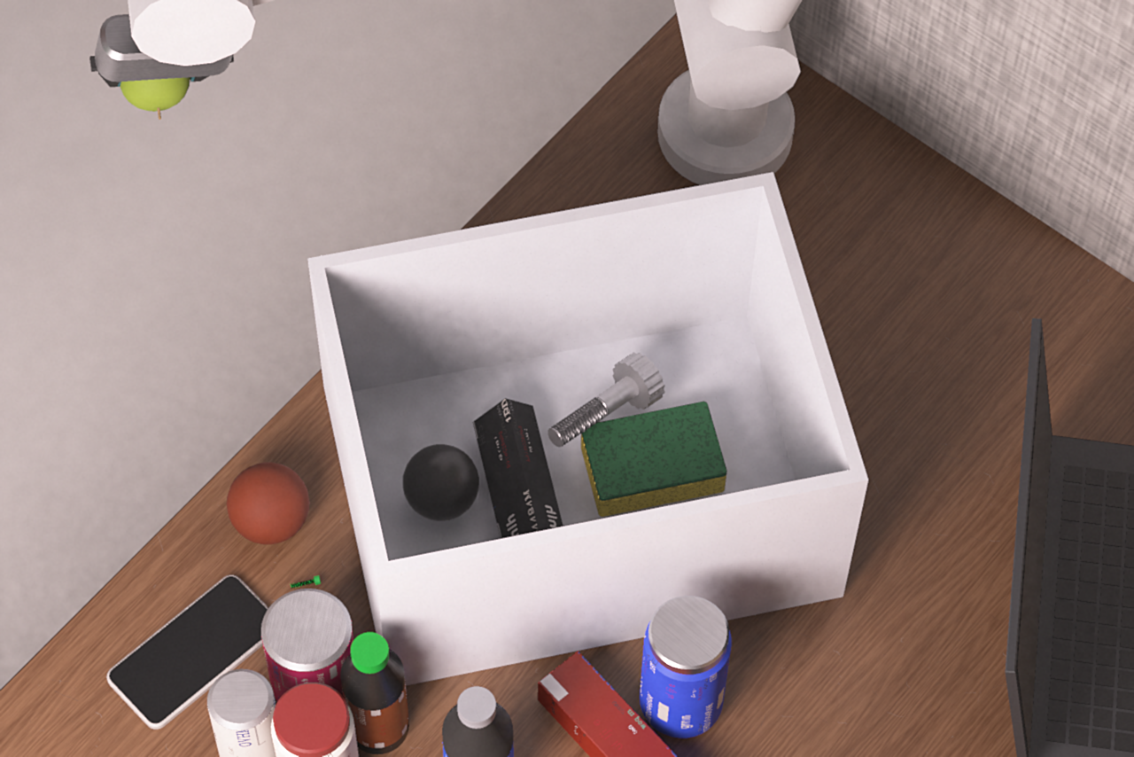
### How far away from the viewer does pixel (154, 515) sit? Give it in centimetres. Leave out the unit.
329

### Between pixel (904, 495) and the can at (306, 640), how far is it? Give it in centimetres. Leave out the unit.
56

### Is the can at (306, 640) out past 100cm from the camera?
Yep.

